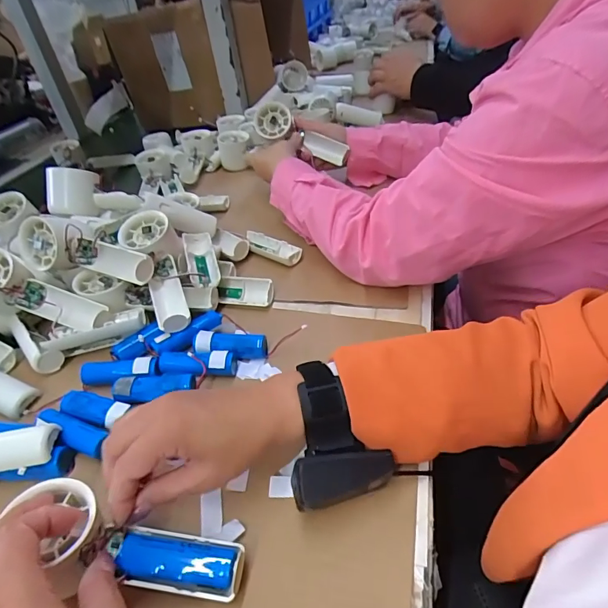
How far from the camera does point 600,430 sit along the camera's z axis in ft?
0.73

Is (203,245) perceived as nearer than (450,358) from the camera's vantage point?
No

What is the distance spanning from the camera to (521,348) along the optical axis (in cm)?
30.8

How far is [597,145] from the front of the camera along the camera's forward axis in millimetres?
301

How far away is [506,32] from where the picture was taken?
0.42 meters

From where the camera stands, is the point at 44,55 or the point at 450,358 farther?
the point at 44,55

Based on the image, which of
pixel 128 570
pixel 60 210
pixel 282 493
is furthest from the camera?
pixel 60 210

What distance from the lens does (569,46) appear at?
0.30 meters

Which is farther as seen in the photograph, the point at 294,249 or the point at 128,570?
the point at 294,249

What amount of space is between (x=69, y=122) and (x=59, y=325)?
81.2cm

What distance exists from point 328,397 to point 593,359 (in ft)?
0.58

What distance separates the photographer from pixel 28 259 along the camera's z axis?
456 mm

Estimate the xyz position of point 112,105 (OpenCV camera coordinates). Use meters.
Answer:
(-0.432, -0.447, 0.952)

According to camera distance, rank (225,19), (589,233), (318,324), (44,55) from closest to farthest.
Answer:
1. (589,233)
2. (318,324)
3. (225,19)
4. (44,55)

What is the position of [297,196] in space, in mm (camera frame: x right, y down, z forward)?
(-8, -132, 520)

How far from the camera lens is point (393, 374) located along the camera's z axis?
299mm

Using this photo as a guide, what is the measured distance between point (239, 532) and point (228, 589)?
38mm

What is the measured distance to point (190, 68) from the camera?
0.90 m

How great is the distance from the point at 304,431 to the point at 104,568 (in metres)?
0.14

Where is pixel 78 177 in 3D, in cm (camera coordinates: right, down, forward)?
(-26.5, -14.8, 49.6)

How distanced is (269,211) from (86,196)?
24.7cm

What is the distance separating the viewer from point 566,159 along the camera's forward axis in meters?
0.31

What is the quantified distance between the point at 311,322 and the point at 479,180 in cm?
21.4
